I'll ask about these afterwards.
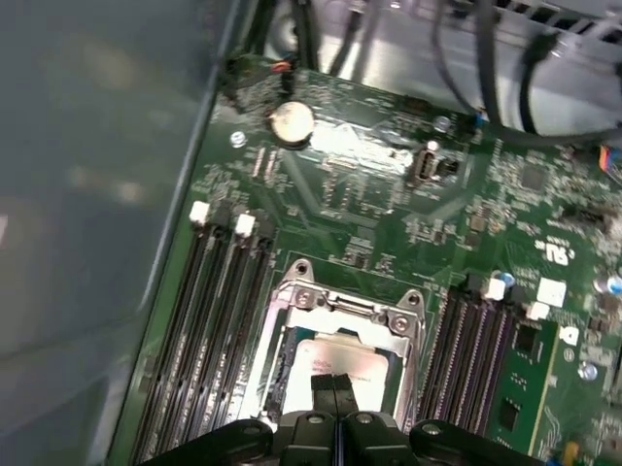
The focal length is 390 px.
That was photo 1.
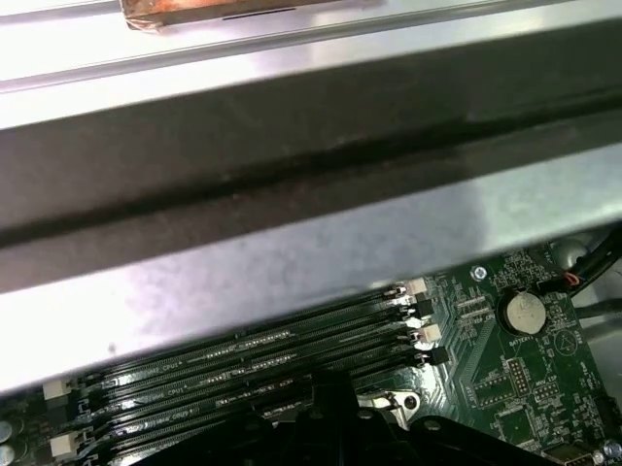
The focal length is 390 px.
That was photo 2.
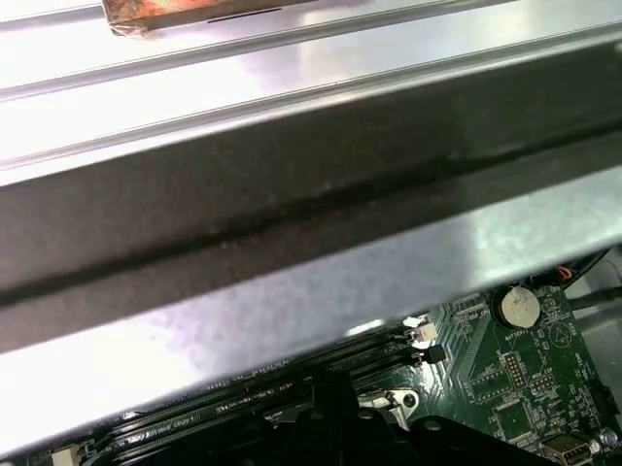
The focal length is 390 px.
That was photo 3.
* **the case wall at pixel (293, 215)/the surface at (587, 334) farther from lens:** the surface at (587, 334)
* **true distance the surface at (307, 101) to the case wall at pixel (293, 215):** 20.1 cm
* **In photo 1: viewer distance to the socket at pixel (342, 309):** 17.9 cm
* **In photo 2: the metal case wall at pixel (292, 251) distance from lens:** 2.9 cm
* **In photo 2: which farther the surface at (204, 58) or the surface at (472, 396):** the surface at (204, 58)
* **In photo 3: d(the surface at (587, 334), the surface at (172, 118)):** 25.4 cm
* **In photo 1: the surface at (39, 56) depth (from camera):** 7.8 cm
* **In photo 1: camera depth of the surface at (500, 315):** 18.1 cm
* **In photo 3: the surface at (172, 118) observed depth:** 20.7 cm
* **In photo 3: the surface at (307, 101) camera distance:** 21.7 cm
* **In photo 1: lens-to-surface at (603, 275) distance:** 19.0 cm
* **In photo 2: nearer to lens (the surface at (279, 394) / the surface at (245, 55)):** the surface at (279, 394)
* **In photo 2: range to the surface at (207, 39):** 21.9 cm
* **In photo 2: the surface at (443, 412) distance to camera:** 17.4 cm
